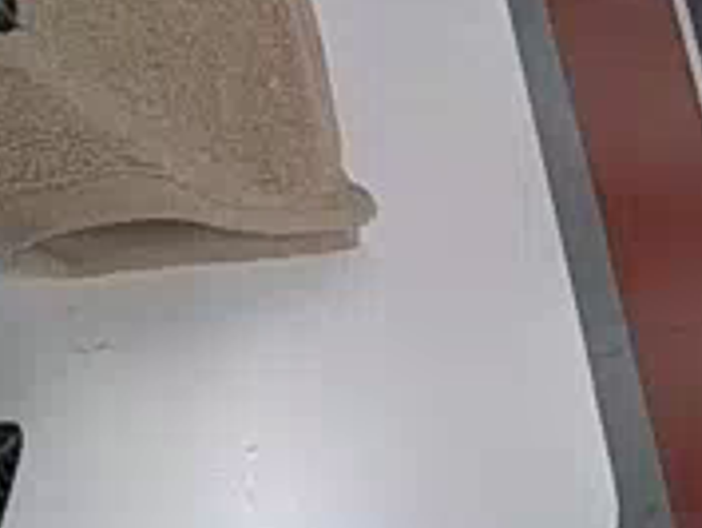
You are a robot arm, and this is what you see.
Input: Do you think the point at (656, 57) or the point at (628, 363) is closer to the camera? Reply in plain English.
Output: That would be the point at (628, 363).
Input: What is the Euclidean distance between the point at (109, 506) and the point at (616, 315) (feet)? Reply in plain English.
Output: It's about 6.5 feet.
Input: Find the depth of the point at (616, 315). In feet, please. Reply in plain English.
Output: 6.9 feet or so.
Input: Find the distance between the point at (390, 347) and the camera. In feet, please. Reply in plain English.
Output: 1.1 feet or so.
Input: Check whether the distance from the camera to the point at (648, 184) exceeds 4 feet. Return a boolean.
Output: True
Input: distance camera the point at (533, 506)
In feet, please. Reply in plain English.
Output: 1.3 feet, roughly.
